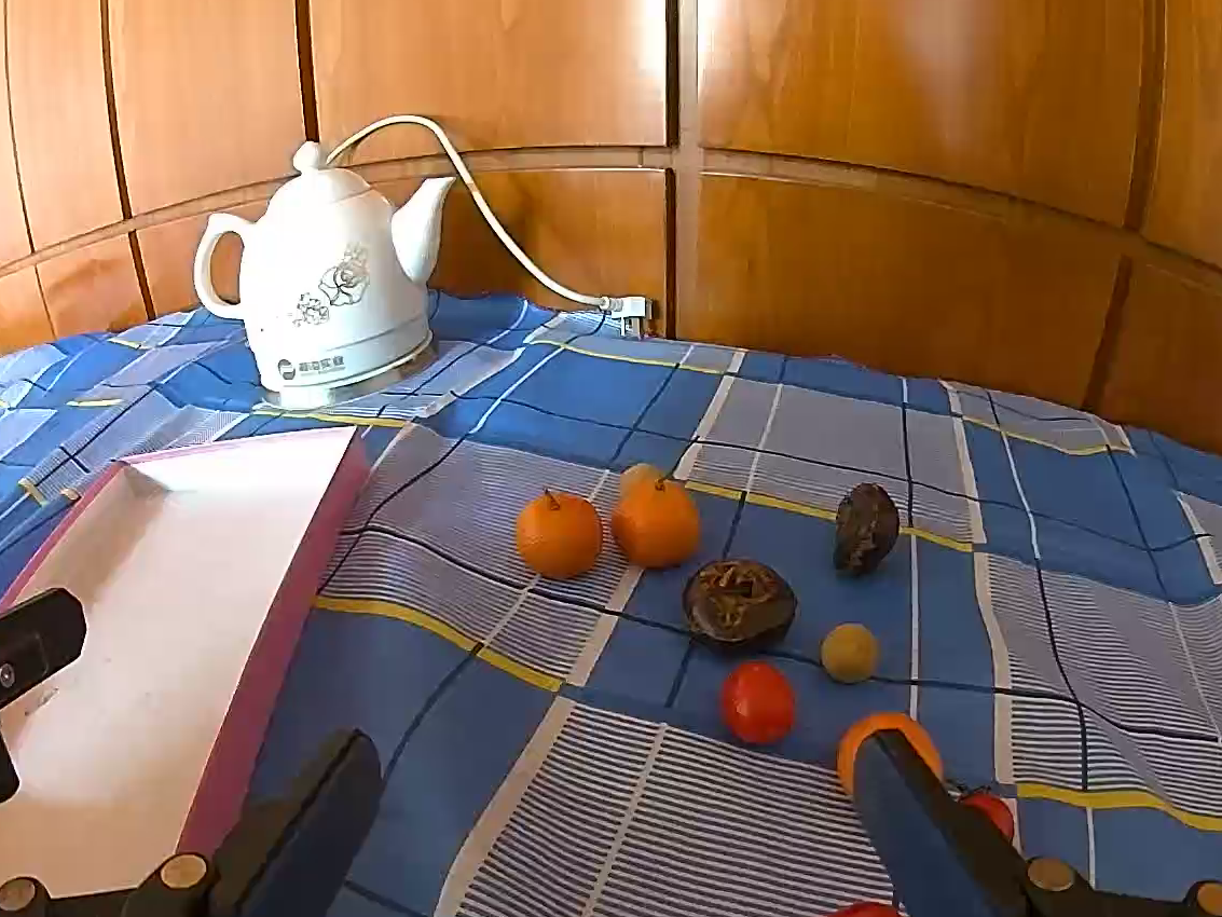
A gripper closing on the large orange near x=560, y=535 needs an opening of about 1.5 in.
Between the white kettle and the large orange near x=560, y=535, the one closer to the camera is the large orange.
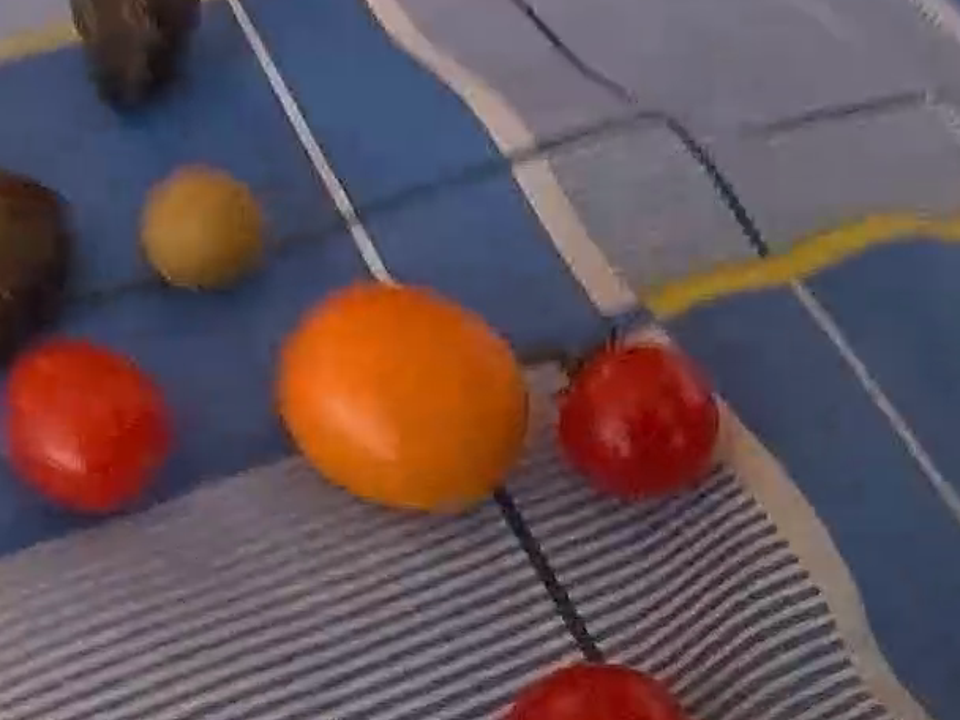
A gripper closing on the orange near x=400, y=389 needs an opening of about 1.5 in.
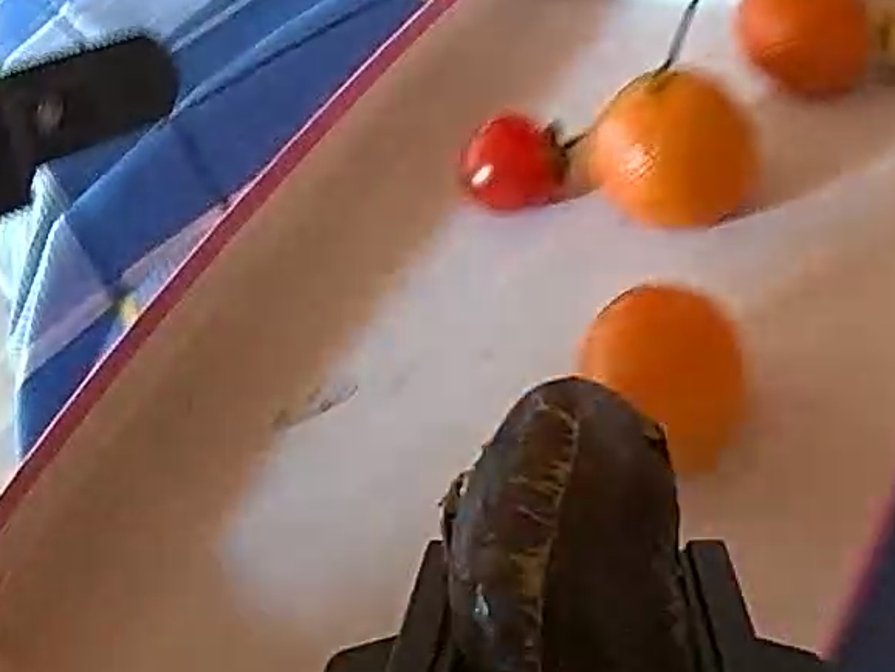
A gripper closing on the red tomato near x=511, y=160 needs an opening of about 1.1 in.
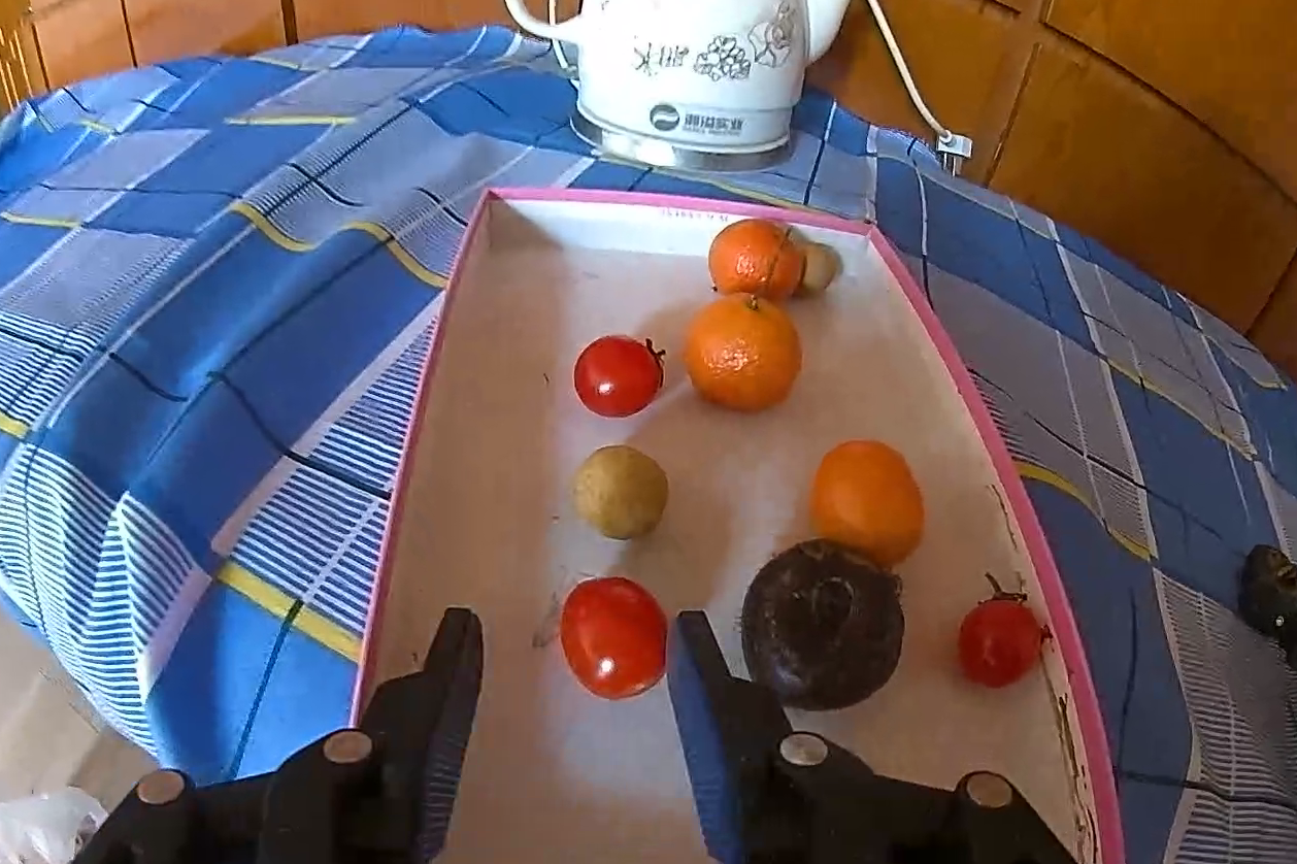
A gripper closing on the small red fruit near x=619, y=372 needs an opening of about 1.1 in.
